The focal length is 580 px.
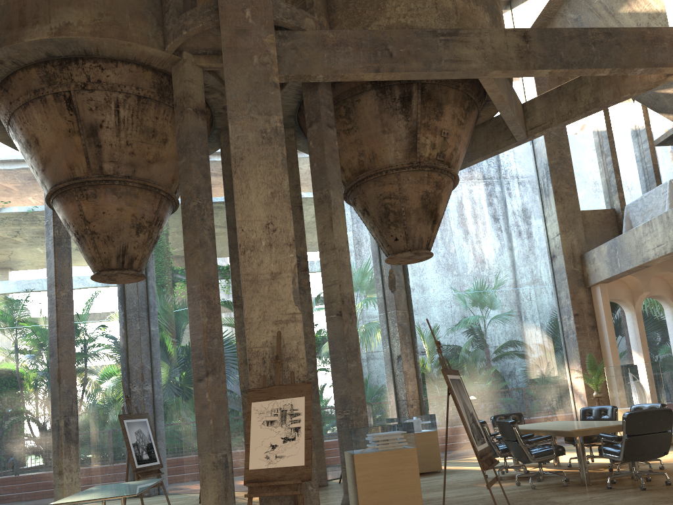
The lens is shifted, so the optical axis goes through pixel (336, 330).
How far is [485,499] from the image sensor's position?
6948 millimetres

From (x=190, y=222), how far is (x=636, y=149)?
48.0 meters

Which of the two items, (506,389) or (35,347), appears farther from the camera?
(506,389)

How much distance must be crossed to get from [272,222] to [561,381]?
47.0m

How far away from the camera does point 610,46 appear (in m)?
8.40

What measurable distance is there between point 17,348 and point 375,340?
2493cm

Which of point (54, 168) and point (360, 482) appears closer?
point (360, 482)

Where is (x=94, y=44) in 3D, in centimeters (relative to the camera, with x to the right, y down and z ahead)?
(-319, -378, 764)

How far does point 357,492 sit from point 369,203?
4906 millimetres

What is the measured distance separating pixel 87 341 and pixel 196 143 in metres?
35.3

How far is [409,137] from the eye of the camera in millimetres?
8893

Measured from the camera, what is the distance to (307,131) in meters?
8.38

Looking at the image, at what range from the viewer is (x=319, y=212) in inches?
322

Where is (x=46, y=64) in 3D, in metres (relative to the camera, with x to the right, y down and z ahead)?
(-3.95, -3.62, 7.87)

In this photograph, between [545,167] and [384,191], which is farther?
[545,167]

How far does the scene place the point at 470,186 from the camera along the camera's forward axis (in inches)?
2158

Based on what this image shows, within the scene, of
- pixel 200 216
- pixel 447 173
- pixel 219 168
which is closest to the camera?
pixel 200 216

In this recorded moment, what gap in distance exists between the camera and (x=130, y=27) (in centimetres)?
772

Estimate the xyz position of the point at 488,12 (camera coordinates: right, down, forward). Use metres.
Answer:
(2.31, -4.82, 8.76)

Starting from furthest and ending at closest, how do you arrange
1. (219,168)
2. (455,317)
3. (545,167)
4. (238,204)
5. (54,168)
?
(455,317), (219,168), (545,167), (54,168), (238,204)

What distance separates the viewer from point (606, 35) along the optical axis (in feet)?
27.6

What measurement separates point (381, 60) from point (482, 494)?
5.92m

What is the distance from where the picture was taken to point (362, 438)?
5327 cm
